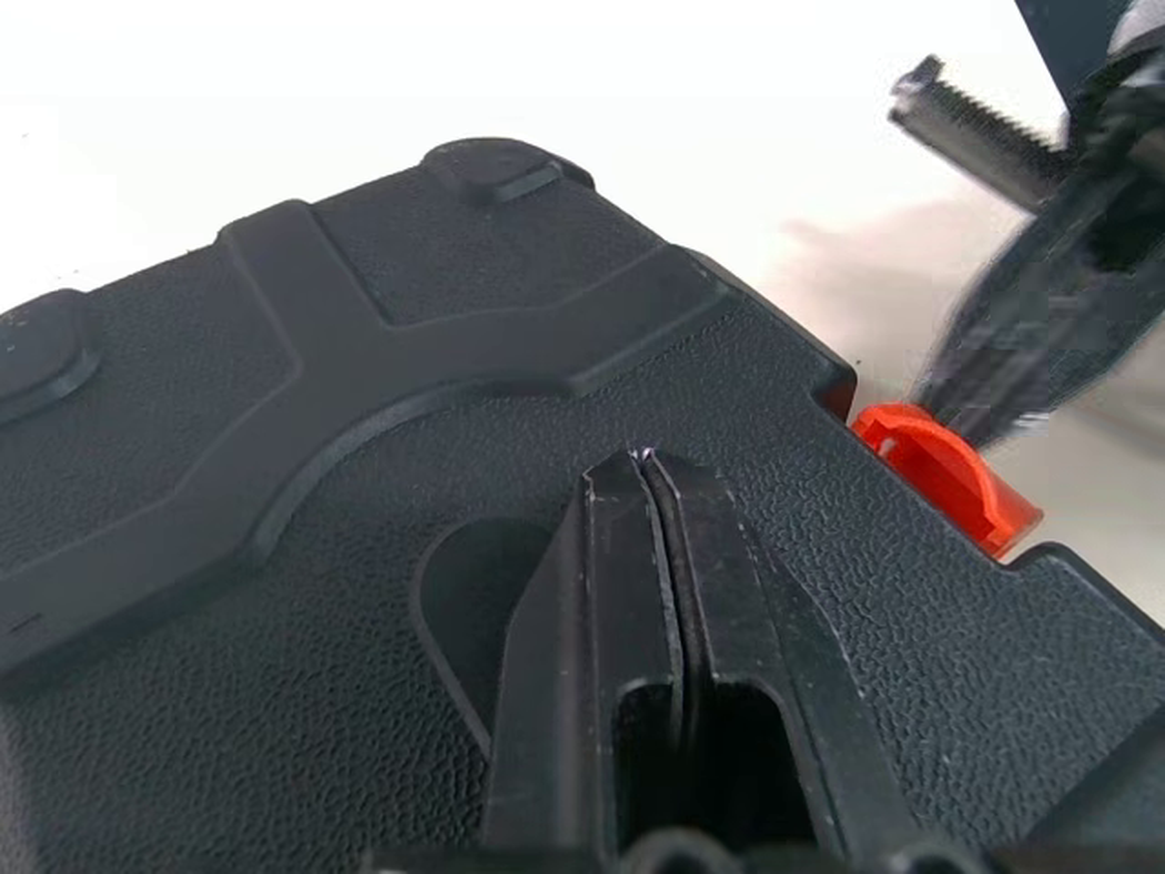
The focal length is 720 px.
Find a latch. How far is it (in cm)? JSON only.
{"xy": [936, 468], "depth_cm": 11.1}
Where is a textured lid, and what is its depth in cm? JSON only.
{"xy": [363, 548], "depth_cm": 10.0}
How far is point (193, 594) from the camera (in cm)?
9.6
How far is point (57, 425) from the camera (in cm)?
11.5
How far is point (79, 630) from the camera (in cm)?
9.1
